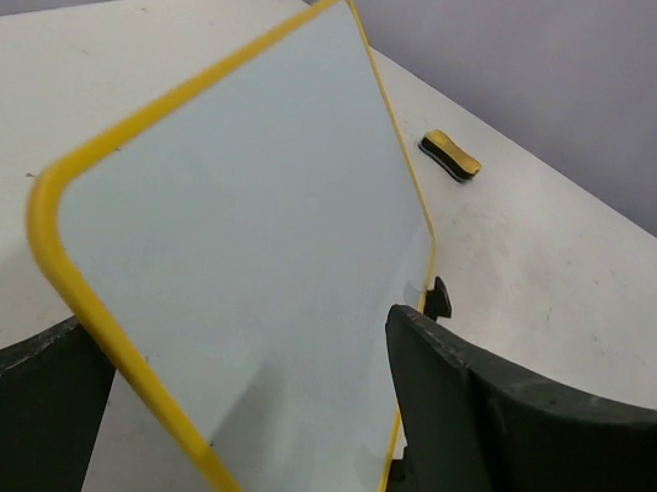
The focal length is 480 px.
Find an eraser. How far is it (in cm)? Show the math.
Pixel: (449, 156)
Endpoints: (424, 134), (473, 176)
Size in pixels = sqrt((473 - 424)^2 + (176 - 134)^2) = 65 px
Real size ≈ 7.3 cm
Depth = focal length * real size / size in pixels = 480 * 7.3 / 65 = 53.9 cm
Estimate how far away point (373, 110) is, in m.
0.33
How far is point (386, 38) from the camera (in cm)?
77.2
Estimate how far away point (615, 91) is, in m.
0.66
